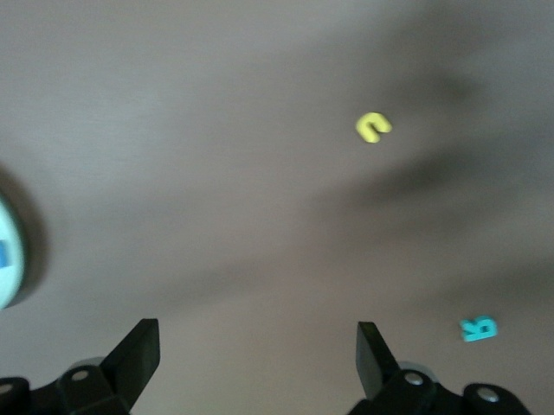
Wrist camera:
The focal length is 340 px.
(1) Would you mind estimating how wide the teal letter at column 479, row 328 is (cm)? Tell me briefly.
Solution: Around 2.6 cm, I'd say.
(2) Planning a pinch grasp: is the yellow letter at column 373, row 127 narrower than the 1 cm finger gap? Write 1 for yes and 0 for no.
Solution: 0
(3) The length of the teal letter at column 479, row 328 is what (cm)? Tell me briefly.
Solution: Estimated 3.8 cm.
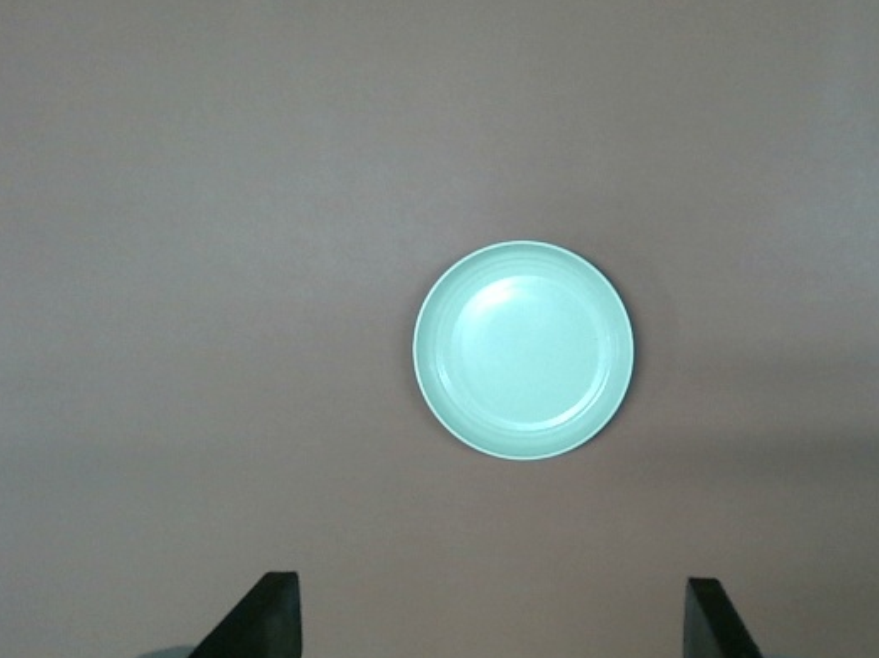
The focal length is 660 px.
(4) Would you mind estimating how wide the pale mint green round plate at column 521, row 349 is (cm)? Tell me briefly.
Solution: Around 20.0 cm, I'd say.
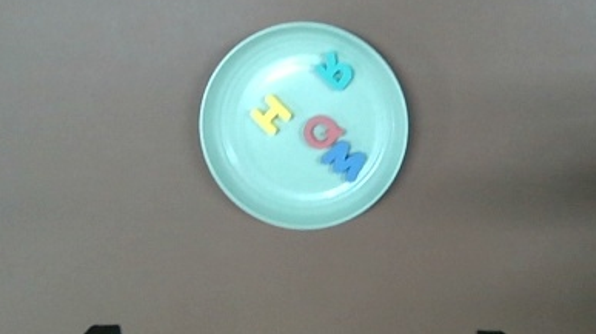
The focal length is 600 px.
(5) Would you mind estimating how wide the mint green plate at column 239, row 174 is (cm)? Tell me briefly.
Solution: Around 20.0 cm, I'd say.
